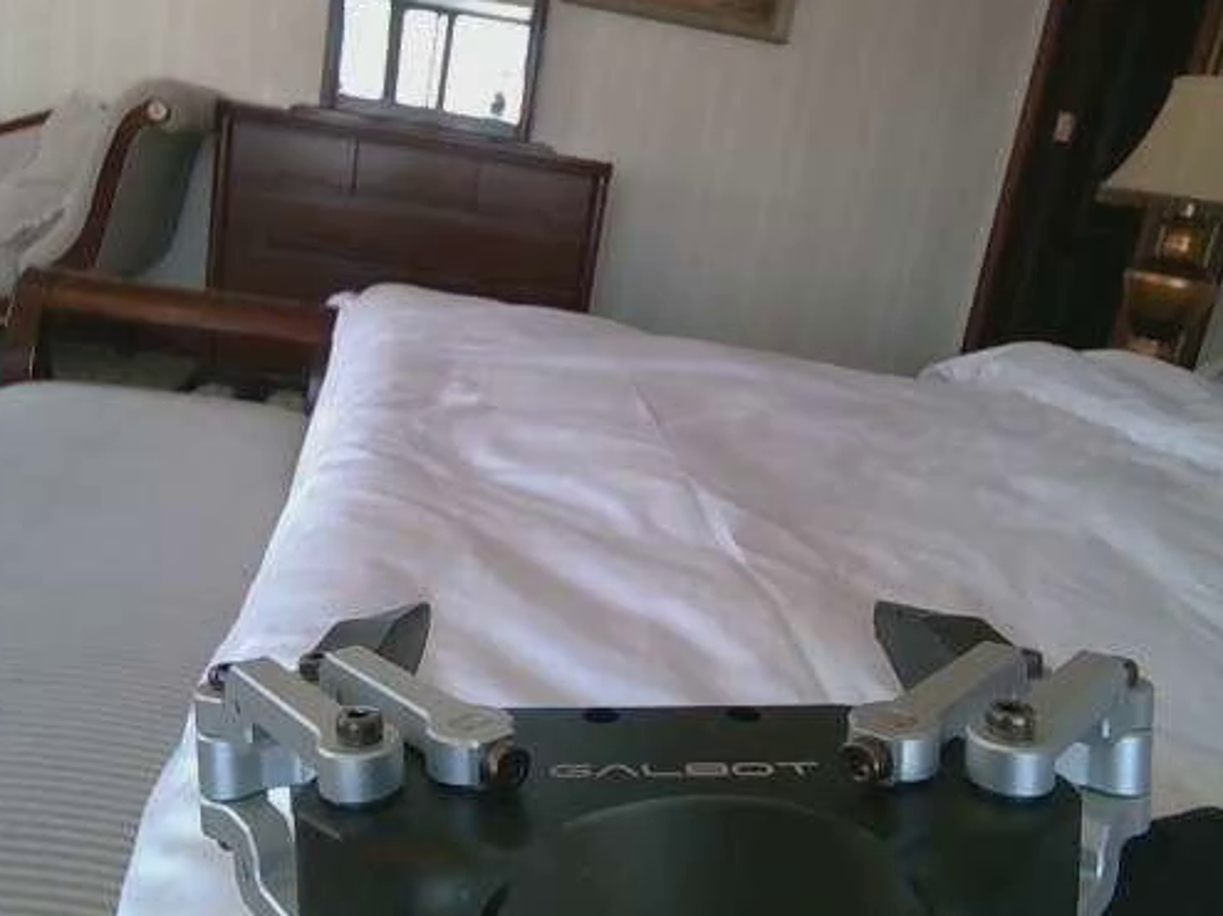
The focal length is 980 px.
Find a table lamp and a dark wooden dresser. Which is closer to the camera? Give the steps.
Table lamp: at (1209, 162), depth ≈ 227.2 cm
Dark wooden dresser: at (330, 201), depth ≈ 286.8 cm
Depths: 227.2 < 286.8
Closer: table lamp
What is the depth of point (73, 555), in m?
0.888
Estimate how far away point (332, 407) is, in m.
1.021
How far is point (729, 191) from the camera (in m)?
3.526
